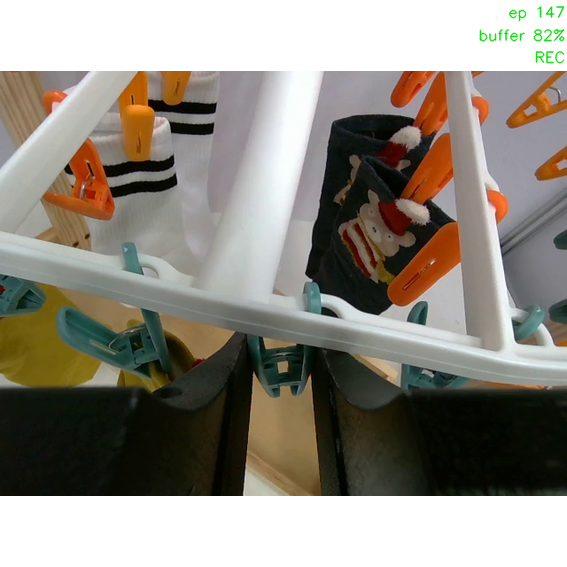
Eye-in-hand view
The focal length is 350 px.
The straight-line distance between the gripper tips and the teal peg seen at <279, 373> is 26 mm.
